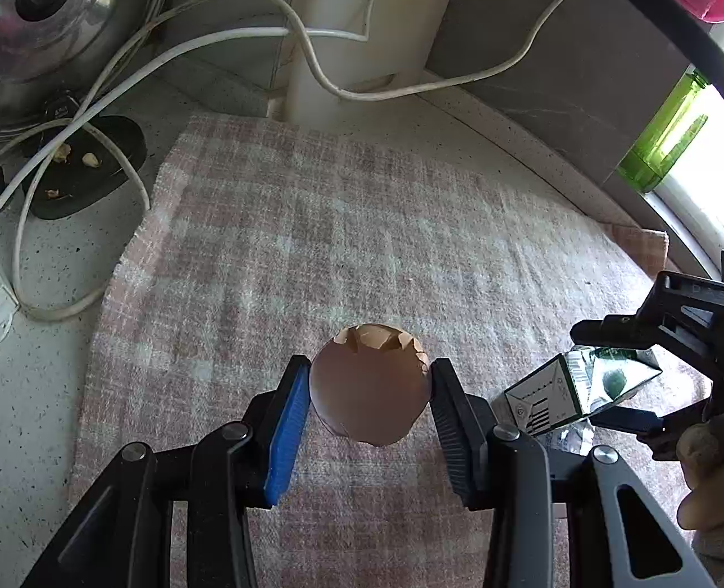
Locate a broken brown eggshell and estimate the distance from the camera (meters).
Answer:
(370, 382), 0.113 meters

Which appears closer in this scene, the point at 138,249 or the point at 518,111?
the point at 138,249

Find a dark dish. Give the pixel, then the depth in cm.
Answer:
(85, 165), 21.2 cm

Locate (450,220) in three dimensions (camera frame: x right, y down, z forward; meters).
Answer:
(0.080, -0.067, 0.304)

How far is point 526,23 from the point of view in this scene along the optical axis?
318mm

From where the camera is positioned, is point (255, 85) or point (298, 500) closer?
point (298, 500)

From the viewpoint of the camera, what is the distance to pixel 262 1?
21.1cm

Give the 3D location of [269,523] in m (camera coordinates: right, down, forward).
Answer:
(-0.046, 0.115, 0.140)

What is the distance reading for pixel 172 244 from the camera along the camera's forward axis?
206 mm

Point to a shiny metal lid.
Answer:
(37, 19)

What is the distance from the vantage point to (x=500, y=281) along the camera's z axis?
0.280 metres

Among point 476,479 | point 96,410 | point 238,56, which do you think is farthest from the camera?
point 238,56

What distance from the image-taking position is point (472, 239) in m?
0.299

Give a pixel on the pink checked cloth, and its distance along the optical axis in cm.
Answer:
(343, 227), 25.6 cm

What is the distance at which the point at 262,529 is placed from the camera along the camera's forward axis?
0.137 m

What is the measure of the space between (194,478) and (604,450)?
0.095 metres

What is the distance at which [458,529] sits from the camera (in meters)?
0.162

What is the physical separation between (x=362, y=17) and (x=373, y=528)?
15.36 inches

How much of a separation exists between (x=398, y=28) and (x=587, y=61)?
25.8 cm

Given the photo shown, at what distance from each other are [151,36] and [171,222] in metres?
0.287

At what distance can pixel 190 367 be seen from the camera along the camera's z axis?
171 mm
